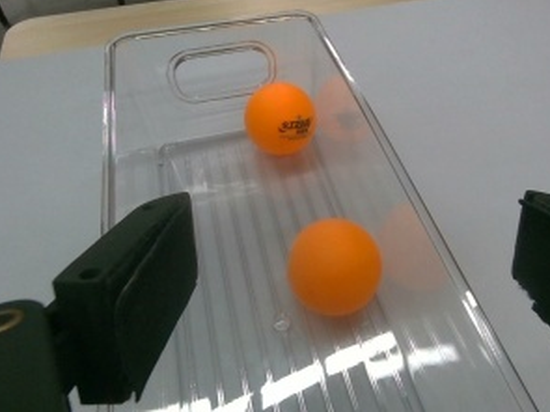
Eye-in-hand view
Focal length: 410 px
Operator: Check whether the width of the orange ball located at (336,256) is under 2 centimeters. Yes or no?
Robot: No.
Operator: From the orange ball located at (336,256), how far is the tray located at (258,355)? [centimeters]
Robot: 5.9
